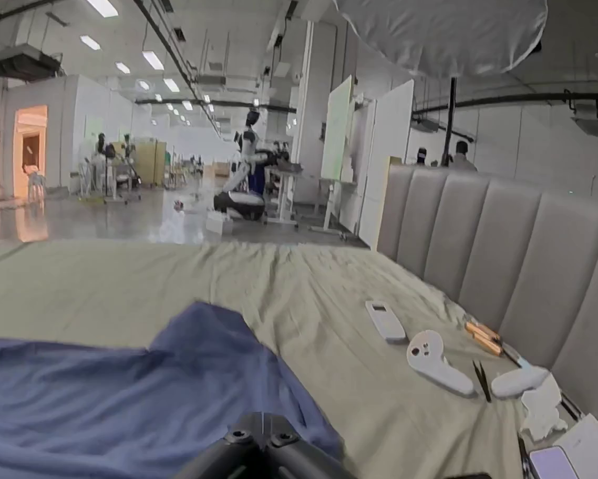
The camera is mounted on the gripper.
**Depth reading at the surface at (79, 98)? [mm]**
5227 mm

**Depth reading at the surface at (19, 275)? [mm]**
515 mm

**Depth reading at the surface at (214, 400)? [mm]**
307 mm

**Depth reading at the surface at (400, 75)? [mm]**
6298 mm

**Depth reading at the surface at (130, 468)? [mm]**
187 mm

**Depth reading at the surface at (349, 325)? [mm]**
543 mm

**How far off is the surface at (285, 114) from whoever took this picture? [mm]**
7138 mm

